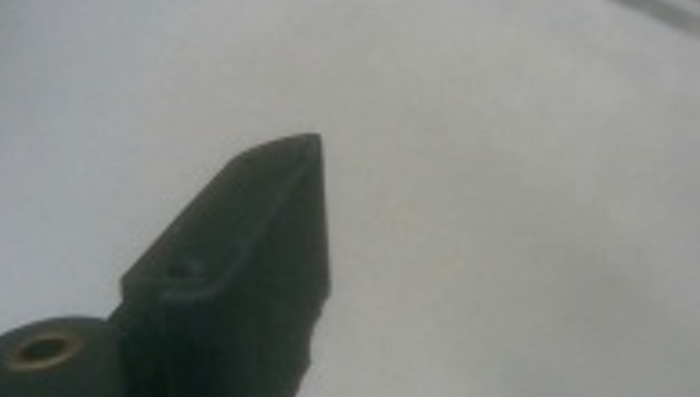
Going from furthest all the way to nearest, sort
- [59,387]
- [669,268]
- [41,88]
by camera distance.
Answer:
[41,88], [669,268], [59,387]

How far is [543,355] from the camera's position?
17.9 centimetres

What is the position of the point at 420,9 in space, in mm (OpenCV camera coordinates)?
(23, -62, 253)

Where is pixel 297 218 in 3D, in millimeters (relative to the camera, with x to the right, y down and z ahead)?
(-5, 2, 88)

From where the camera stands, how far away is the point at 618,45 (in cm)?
21.9

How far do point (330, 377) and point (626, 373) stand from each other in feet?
0.23

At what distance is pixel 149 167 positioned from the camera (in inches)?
9.93

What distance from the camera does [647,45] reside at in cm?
21.6

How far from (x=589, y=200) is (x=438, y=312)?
0.157ft

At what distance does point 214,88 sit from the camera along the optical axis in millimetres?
263

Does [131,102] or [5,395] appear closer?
[5,395]

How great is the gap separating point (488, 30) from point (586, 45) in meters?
0.03

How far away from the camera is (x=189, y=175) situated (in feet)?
0.81

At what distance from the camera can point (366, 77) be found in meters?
0.24

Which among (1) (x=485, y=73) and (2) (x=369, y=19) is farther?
(2) (x=369, y=19)

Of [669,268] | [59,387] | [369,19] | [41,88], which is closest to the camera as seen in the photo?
[59,387]

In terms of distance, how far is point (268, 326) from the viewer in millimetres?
79

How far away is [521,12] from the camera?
0.24 metres

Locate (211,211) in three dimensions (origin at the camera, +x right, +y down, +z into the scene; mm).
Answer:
(-14, 1, 83)

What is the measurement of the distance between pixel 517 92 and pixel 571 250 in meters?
0.06

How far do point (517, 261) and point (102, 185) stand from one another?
13.2 centimetres

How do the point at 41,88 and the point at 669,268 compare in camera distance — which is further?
the point at 41,88
